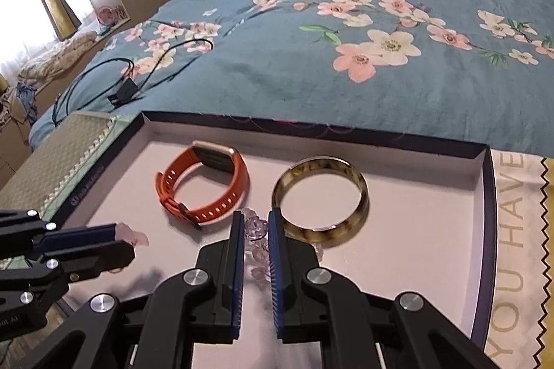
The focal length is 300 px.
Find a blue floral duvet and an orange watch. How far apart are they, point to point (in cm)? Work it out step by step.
Blue floral duvet: pixel (419, 23), depth ≈ 45.4 cm
Orange watch: pixel (218, 157), depth ≈ 22.1 cm
Difference across the image ≈ 40.1 cm
Depth difference = 45.4 - 22.1 = 23.3 cm
Distance = √(difference across the image² + depth difference²) = √(40.1² + 23.3²) = 46.4 cm
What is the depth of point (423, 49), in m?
0.39
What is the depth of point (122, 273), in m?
0.19
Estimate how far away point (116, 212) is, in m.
0.24
